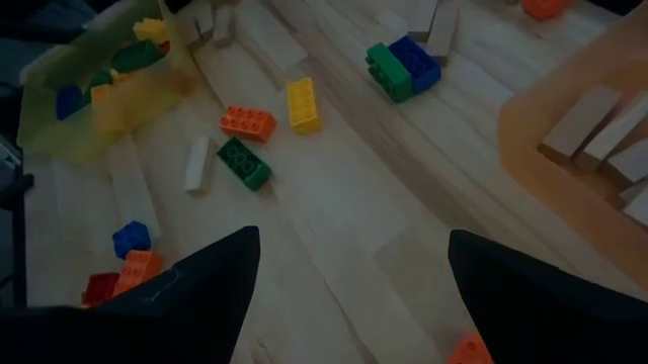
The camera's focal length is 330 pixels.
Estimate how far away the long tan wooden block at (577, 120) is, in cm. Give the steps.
Real size ≈ 2.5 cm
Endpoints: (568, 112), (592, 132)
Size in pixels = √((592 − 568)² + (132 − 112)²) = 31 px
Distance = focal length × real size / size in pixels = 330 × 2.5 / 31 = 26.6 cm
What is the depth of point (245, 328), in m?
0.30
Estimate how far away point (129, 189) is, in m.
0.43
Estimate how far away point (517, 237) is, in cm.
26.7
